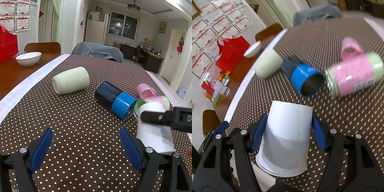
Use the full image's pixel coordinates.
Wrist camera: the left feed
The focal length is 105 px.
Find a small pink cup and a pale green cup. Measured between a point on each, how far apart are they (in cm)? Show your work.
Small pink cup: at (145, 92), depth: about 32.3 cm
Pale green cup: at (71, 82), depth: about 30.5 cm
Difference in the image plane: about 25.4 cm
Depth difference = 32.3 - 30.5 = 1.8 cm
Straight-line distance = sqrt(difference in the image plane^2 + depth difference^2) = sqrt(25.4^2 + 1.8^2) = 25.5 cm
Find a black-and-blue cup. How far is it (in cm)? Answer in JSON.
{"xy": [114, 99], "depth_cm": 25.8}
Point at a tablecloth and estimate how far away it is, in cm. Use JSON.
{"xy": [67, 123], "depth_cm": 24.3}
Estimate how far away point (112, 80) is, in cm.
45.9
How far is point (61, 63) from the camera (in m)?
0.57
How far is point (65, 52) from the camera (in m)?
2.23
